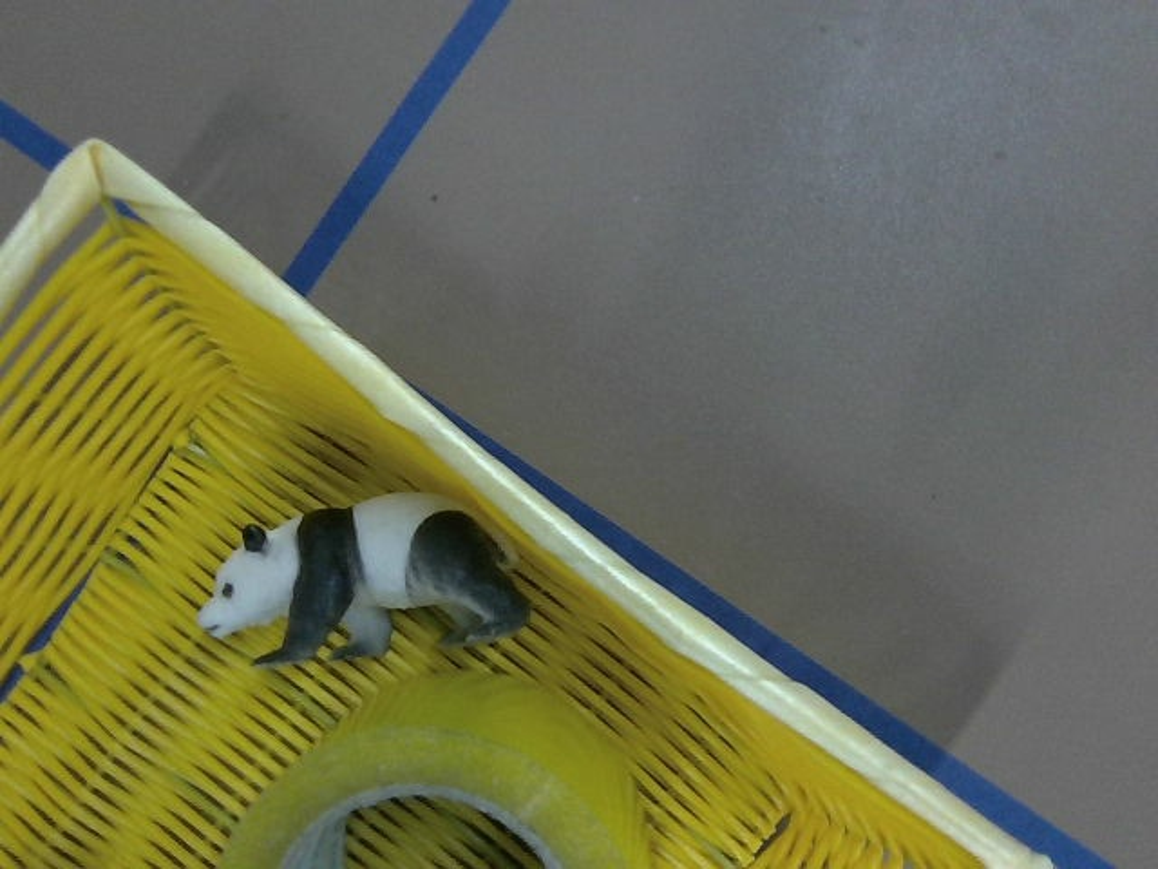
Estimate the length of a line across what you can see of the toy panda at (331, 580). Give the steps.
Physical size: about 8.1 cm
Edges: (215, 594), (513, 559)
Size in pixels = sqrt((513 - 215)^2 + (594 - 559)^2) = 300 px
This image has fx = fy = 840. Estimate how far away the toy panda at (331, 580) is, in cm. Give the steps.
Distance from the camera = focal length * physical size / size in pixels = 840 * 8.1 / 300 = 22.7 cm
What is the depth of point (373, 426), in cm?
21.5
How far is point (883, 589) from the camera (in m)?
0.260
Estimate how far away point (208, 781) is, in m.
0.257
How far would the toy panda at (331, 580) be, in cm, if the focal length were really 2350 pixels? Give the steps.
Distance from the camera = focal length * physical size / size in pixels = 2350 * 8.1 / 300 = 63.5 cm
